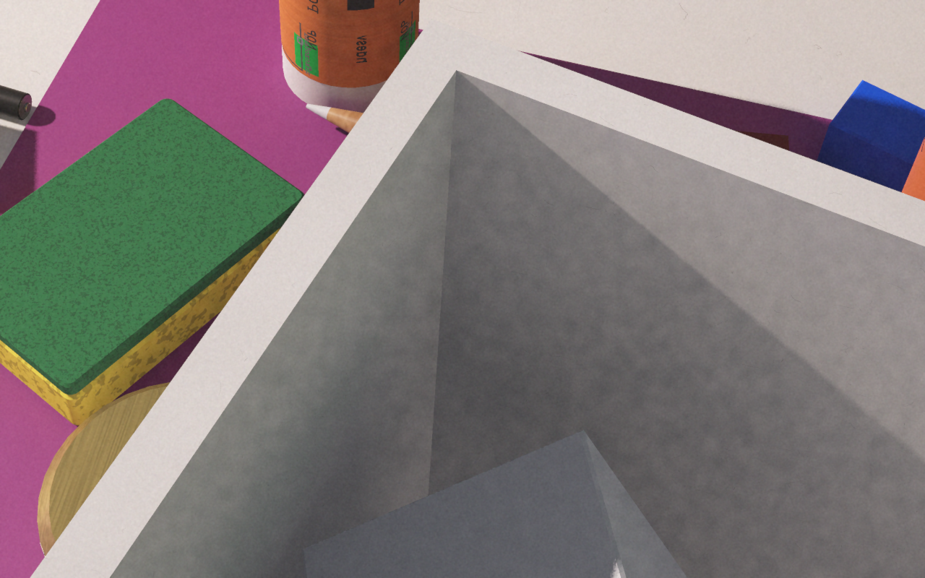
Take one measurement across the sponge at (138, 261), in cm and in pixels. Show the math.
Real size ≈ 7.4 cm
Edges: (63, 171), (196, 331)
Size in pixels = sqrt((196 - 63)^2 + (331 - 171)^2) = 208 px
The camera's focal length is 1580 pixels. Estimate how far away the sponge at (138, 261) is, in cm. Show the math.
Depth = focal length * real size / size in pixels = 1580 * 7.4 / 208 = 56.2 cm
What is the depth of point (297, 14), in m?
0.57
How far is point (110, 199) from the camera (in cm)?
54.3
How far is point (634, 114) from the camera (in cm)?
31.1
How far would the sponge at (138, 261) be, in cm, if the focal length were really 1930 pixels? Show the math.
Depth = focal length * real size / size in pixels = 1930 * 7.4 / 208 = 68.7 cm
